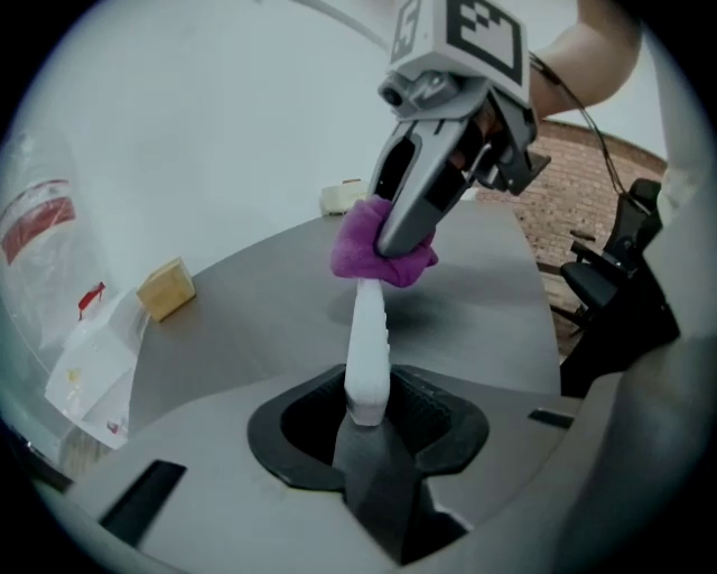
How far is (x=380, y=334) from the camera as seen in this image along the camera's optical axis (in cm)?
9.8

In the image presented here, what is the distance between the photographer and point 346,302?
19.6 centimetres

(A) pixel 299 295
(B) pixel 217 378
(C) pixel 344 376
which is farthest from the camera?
(A) pixel 299 295

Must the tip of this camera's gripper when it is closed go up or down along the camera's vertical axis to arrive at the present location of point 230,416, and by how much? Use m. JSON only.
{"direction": "down", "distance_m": 0.054}

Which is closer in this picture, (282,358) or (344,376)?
(344,376)

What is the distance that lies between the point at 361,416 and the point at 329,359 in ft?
0.214

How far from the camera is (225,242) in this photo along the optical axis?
49.9 centimetres

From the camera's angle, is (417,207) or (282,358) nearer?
(417,207)

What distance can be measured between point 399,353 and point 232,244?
0.665m

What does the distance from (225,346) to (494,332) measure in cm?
28.0

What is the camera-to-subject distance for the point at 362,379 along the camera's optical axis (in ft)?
0.237

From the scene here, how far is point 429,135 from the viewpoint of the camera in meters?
0.077

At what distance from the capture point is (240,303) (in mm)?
234

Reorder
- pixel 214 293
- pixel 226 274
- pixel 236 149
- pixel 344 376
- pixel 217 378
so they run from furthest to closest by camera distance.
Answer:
1. pixel 236 149
2. pixel 226 274
3. pixel 214 293
4. pixel 217 378
5. pixel 344 376

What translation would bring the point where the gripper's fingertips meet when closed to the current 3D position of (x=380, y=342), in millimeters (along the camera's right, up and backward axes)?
(3, 19, 16)

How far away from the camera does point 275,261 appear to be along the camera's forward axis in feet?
1.178

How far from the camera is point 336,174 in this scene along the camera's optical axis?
782 mm

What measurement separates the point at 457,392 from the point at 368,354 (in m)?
0.088

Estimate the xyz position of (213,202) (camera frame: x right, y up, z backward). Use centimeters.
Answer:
(-49.9, 27.5, -42.9)

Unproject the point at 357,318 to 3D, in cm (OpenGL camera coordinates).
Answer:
(-0.2, -2.3, -10.8)

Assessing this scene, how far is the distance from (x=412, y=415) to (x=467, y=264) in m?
0.223

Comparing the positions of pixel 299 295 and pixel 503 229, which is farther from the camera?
pixel 503 229

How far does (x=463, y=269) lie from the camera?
212mm

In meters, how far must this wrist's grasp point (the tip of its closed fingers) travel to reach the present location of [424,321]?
0.069

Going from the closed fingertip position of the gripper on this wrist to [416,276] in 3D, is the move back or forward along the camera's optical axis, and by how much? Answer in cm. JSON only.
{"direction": "forward", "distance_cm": 2.9}

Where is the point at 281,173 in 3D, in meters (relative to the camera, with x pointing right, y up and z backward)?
(-0.324, 0.452, -0.580)

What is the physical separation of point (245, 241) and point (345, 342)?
2.043ft
